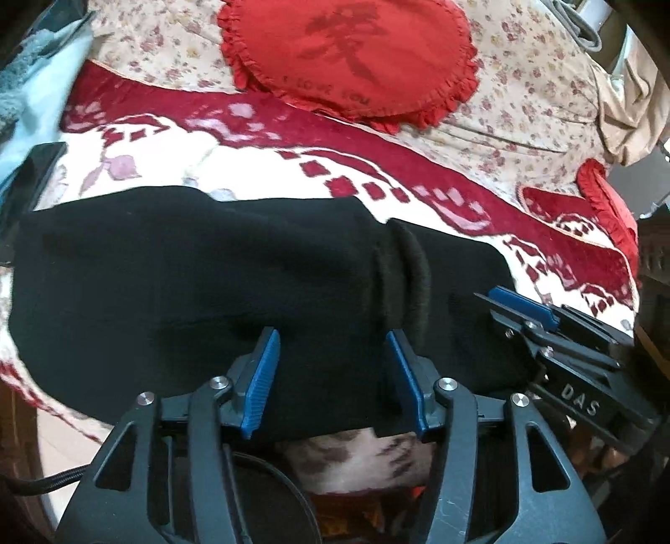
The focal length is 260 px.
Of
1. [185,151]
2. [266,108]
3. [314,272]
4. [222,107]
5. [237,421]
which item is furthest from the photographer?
[266,108]

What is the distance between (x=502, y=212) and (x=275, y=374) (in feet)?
1.199

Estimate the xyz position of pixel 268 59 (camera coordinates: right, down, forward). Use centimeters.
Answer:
(-9.1, -30.7, 26.6)

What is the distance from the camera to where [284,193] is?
19.0 cm

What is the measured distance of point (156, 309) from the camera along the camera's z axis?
0.103 metres

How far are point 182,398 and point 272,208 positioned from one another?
4.91 inches

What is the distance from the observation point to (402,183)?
0.817 feet

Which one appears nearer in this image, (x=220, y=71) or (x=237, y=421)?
(x=237, y=421)

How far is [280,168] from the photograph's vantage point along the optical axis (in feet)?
0.659

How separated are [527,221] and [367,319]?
1.246 feet

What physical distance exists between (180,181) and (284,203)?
0.282 ft

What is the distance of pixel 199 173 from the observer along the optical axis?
174mm

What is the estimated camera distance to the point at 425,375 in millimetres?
82

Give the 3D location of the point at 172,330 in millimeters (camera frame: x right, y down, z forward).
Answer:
(-76, 27, 104)

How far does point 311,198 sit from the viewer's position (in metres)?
0.177

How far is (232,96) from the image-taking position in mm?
243

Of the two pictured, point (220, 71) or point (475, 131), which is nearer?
point (220, 71)

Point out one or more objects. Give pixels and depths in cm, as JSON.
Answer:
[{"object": "thick rolled ridge", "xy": [419, 278], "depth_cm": 14.5}, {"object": "red heart cushion", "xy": [351, 55], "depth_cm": 25.9}]
